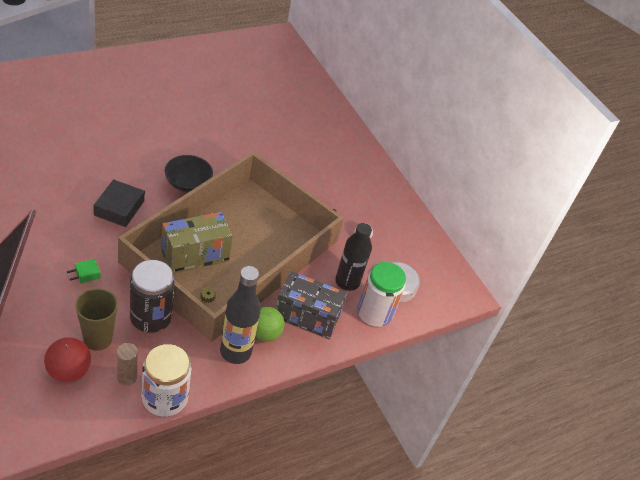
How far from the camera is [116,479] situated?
2096 millimetres

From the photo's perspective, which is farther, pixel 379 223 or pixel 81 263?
pixel 379 223

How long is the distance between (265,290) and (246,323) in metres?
0.18

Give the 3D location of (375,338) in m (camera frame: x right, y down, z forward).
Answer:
(0.109, 0.193, 1.628)

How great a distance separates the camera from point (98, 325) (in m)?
1.43

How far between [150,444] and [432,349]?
782mm

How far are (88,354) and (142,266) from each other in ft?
0.59

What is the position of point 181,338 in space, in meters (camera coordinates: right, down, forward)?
(-0.259, 0.184, 1.550)

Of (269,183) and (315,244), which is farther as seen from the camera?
(269,183)

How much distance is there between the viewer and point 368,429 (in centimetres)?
231.7

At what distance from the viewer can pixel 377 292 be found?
1570mm

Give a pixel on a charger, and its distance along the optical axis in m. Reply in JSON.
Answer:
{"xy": [86, 271], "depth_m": 1.585}

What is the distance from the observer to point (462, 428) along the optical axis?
2373 mm

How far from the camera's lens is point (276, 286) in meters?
1.65

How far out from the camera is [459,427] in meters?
2.37

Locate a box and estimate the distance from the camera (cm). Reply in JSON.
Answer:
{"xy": [310, 304], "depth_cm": 156.2}

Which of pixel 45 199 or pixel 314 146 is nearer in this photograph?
pixel 45 199

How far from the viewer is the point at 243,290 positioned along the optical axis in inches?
55.00

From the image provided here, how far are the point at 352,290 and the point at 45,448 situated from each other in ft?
2.17
